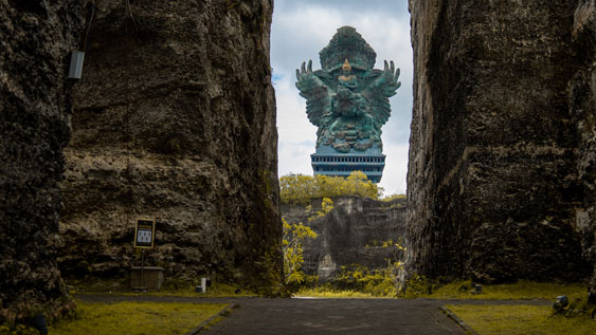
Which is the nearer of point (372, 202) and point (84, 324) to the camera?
point (84, 324)

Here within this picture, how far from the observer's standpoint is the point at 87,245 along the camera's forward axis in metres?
12.8

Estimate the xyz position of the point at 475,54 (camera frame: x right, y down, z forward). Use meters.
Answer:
(3.79, -2.42, 13.51)

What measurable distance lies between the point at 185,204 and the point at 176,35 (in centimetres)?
356

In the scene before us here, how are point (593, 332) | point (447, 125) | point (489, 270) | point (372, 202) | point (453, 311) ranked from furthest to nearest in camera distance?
point (372, 202) → point (447, 125) → point (489, 270) → point (453, 311) → point (593, 332)

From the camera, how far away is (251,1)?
17.1 metres

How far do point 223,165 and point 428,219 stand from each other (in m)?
6.47

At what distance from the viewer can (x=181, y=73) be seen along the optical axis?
1359 centimetres

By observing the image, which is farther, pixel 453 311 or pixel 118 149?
pixel 118 149

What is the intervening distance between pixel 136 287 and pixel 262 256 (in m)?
5.06

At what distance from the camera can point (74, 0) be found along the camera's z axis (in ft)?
26.4

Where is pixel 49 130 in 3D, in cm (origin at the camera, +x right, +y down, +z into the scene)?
(-275, -41, 739)

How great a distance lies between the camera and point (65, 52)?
7.81m

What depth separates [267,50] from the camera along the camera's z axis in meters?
20.1

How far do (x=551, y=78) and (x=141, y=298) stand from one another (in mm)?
9249

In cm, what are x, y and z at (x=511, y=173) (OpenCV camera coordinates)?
(437, 13, 1294)

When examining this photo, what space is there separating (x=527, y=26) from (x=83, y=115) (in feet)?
31.4

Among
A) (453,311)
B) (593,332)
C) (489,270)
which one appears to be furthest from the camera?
(489,270)

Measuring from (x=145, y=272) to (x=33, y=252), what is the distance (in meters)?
5.44

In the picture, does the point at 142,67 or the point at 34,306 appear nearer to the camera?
the point at 34,306

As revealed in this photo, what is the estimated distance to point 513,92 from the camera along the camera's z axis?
43.7 feet

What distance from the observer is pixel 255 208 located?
56.2ft

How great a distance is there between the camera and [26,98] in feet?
22.8
